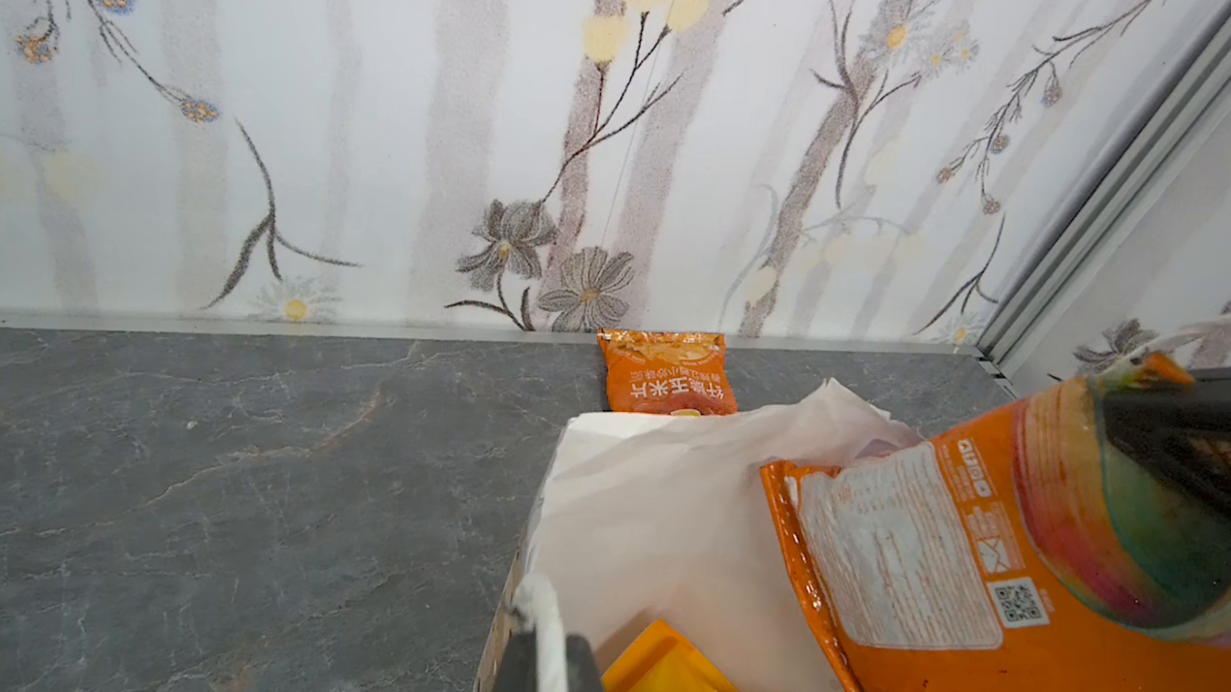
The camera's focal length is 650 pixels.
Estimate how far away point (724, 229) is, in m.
0.681
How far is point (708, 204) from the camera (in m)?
0.659
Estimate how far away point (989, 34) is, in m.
0.623
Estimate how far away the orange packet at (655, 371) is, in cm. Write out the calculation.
Actual span ~ 11.3 cm
Edges: (606, 370), (725, 374)
Span in pixels = sqrt((725 - 606)**2 + (374 - 370)**2) = 119 px
Distance from the camera = focal length * actual span / span in pixels = 650 * 11.3 / 119 = 61.7 cm
